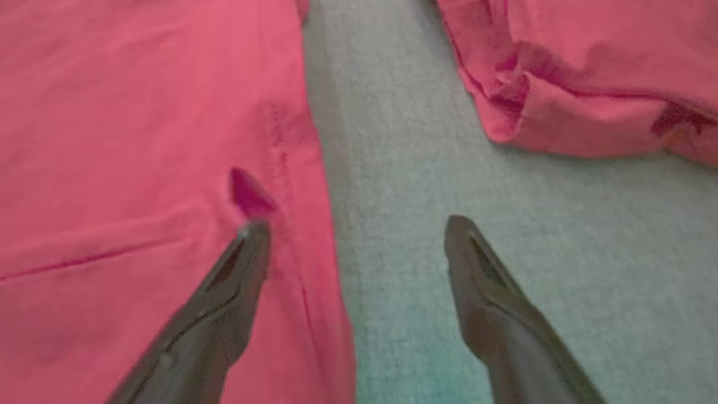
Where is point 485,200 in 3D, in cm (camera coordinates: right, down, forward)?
(4.6, -0.1, 15.7)

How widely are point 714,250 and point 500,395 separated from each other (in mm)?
139

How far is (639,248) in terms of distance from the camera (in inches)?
6.14

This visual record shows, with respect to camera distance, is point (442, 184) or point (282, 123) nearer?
point (282, 123)

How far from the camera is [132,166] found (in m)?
0.14

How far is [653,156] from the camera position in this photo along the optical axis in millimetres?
178

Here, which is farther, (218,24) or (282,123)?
(218,24)

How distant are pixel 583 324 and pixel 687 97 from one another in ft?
0.30

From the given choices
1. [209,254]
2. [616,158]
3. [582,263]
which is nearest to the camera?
[209,254]

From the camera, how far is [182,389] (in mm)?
65

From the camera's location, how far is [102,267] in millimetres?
121

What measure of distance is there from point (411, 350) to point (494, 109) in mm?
100

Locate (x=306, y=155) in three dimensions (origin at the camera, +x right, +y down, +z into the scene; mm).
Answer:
(-17, -15, 136)

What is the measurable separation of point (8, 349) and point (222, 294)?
76mm

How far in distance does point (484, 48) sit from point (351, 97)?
0.196ft

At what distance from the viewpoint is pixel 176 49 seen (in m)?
0.17

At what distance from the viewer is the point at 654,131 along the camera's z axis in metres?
0.17

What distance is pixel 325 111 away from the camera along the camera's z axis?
0.17 metres

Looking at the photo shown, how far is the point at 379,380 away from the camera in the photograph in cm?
12.4

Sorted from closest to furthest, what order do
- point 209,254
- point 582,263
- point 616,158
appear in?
point 209,254
point 582,263
point 616,158

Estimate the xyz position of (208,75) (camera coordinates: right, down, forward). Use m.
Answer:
(-0.058, -0.048, 0.163)

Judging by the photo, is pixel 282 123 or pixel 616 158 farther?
pixel 616 158

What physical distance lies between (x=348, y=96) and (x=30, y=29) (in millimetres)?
130
